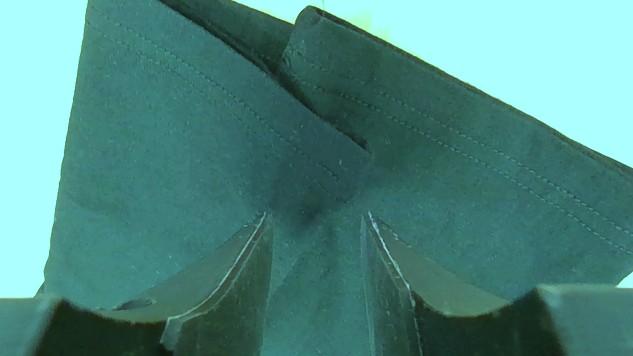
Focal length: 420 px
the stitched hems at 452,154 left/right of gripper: Right
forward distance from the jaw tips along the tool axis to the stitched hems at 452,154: 27 millimetres
